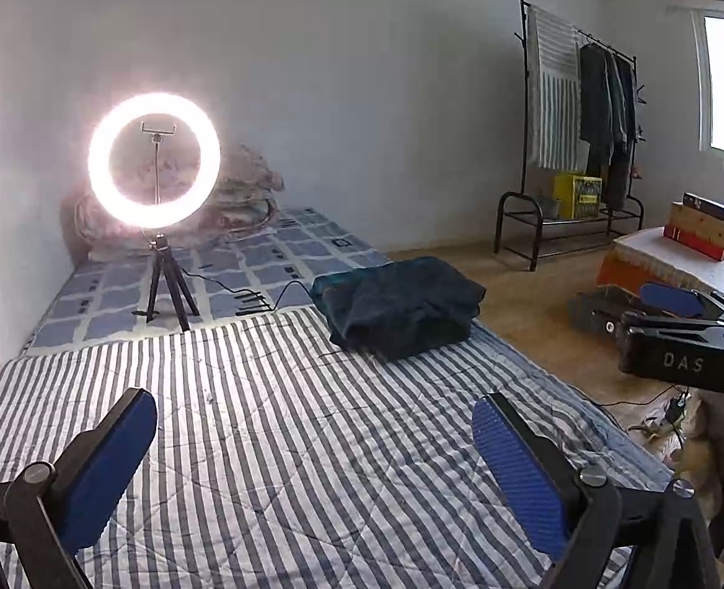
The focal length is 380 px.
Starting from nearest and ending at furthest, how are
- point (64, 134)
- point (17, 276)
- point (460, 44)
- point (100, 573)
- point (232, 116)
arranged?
point (100, 573) → point (17, 276) → point (64, 134) → point (232, 116) → point (460, 44)

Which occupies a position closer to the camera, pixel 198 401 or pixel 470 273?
pixel 198 401

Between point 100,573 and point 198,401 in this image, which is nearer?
point 100,573

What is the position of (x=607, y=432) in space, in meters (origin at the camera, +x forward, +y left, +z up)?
(0.474, -0.387, -0.211)

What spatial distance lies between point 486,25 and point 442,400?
2.452 m

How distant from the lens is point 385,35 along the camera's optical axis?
5.720 ft

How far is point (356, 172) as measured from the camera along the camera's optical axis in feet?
6.546

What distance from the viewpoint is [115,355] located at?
0.630 m

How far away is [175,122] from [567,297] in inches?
71.27

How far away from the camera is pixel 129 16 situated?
115.7 centimetres

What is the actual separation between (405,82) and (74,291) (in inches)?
75.13

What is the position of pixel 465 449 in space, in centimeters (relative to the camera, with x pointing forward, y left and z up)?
(48.0, -14.6, -20.9)

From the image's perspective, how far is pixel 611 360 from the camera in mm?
1228

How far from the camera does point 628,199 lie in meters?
2.594

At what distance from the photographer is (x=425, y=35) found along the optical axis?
1.833 metres

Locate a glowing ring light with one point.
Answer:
[154,160]

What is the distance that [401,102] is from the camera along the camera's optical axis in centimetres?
194.3

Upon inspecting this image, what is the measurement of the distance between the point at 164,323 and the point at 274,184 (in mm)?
717
